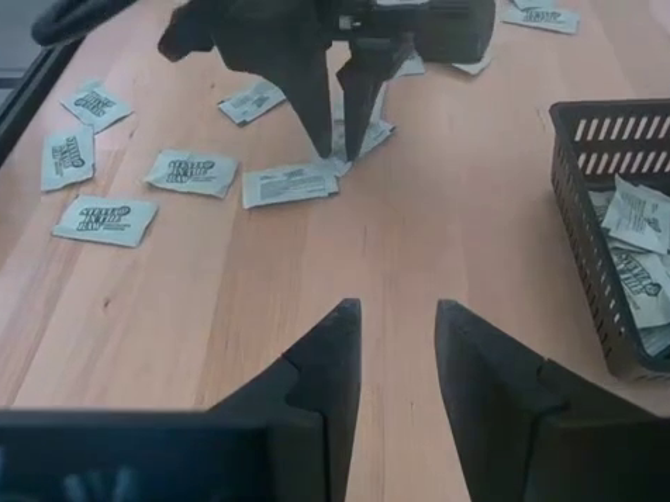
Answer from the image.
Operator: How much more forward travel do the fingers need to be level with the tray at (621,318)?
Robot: 2.8 inches
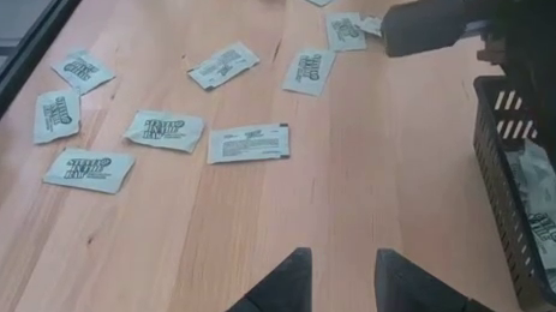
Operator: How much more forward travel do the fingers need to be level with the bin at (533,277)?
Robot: 2.6 inches
